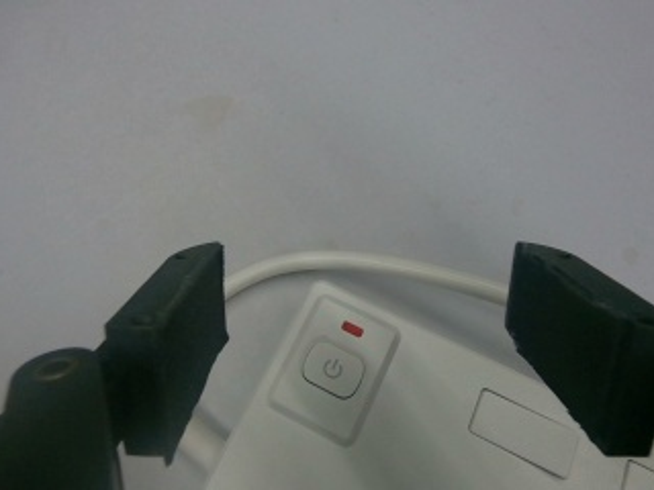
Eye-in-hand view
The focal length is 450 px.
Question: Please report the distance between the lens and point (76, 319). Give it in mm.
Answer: Point (76, 319) lies at roughly 166 mm from the camera.

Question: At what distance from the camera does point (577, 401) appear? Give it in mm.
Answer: From the viewpoint of this photo, point (577, 401) is 78 mm away.

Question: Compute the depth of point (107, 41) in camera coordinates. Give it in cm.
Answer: In this image, the depth of point (107, 41) is roughly 21.9 cm.

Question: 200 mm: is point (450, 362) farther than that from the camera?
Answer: No.

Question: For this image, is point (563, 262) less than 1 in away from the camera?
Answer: No.

